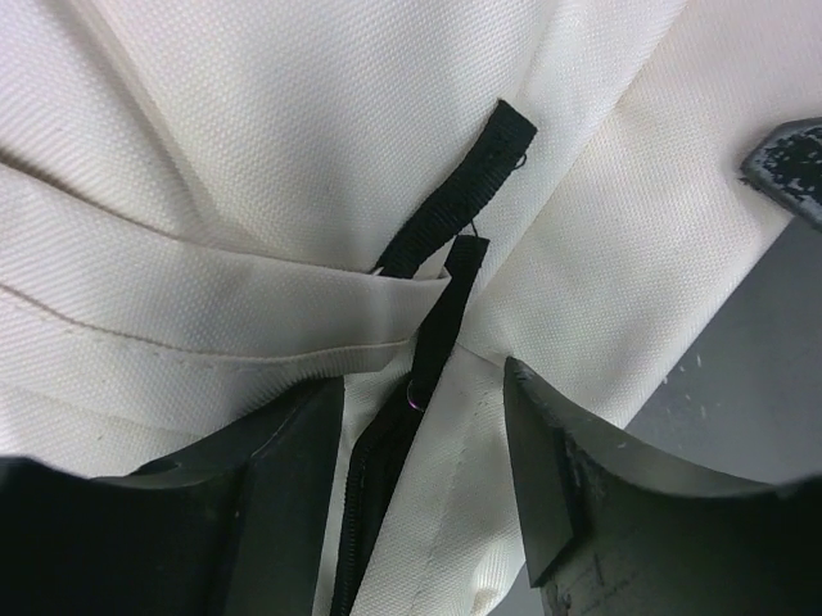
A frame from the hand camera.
Question: How far should the hand move laterally to line up with the black loop tag @ (457, 186)?
Answer: 9 millimetres right.

Question: How big is the sideways gap from the hand to the black zipper @ (371, 494), and which way?
Answer: 15 millimetres left.

Question: Along the gripper's axis, how far is the black loop tag @ (457, 186) ahead of the jaws?
Answer: ~22 millimetres.

